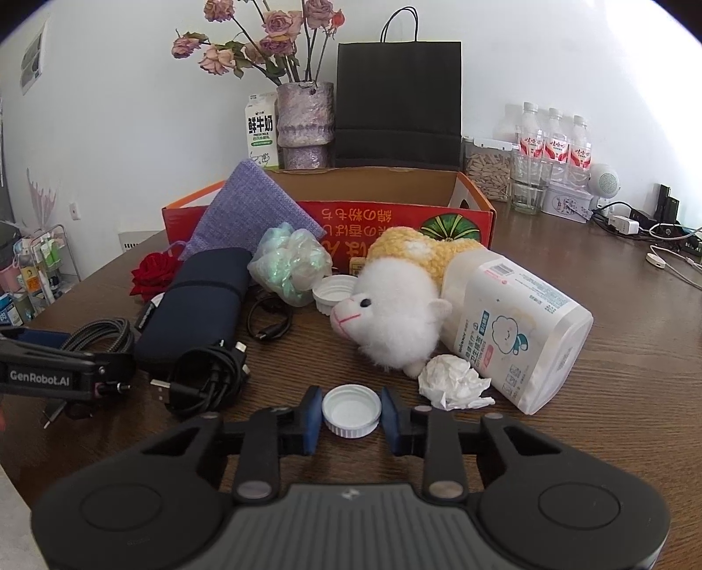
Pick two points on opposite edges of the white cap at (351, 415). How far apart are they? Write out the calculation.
Real span ≈ 2.5 cm
Opposite edges: (351, 384), (351, 438)
Span in the image = 438 - 384 = 54 px
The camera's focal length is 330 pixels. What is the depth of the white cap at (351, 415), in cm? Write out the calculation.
Distance from the camera = focal length * real span / span in the image = 330 * 2.5 / 54 = 15.3 cm
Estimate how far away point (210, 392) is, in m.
0.163
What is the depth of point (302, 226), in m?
0.268
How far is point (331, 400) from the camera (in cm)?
14.7
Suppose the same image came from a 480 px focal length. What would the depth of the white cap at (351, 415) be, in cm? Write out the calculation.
Distance from the camera = focal length * real span / span in the image = 480 * 2.5 / 54 = 22.2 cm
